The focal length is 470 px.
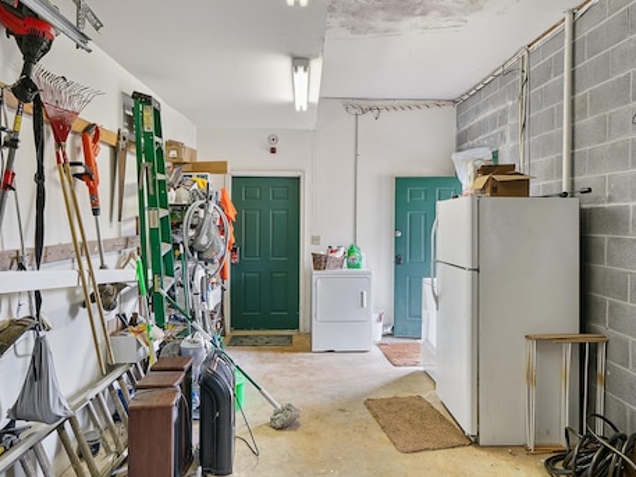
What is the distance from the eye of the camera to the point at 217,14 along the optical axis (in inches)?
97.4

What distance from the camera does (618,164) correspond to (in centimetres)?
269

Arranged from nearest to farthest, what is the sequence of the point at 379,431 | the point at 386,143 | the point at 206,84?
1. the point at 379,431
2. the point at 206,84
3. the point at 386,143

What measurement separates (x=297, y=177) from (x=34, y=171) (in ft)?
12.2

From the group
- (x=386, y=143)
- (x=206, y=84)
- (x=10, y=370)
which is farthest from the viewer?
(x=386, y=143)

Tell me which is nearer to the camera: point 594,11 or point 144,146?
point 594,11

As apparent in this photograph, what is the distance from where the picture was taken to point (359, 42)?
12.4ft

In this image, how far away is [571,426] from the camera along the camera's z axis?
3021mm

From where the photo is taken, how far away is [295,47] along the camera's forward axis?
2.93 metres

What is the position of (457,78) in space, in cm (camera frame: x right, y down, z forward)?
(145, -167, 477)

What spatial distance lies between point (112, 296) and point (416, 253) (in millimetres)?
3737

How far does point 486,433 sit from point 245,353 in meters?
2.76

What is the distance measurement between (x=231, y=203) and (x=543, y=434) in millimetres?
3761

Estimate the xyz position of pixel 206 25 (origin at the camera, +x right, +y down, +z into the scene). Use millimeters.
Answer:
(-626, -1205, 2628)

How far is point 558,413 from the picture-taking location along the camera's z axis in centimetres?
299

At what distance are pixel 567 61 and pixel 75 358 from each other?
144 inches

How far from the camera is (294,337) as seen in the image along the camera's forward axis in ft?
18.9

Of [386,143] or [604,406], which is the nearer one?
[604,406]

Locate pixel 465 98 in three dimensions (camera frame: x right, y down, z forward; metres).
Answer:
(1.74, -1.66, 5.41)

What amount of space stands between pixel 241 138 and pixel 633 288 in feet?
14.8

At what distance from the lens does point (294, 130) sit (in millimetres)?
5780

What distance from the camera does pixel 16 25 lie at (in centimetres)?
202

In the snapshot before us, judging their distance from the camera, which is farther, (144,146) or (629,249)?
(144,146)
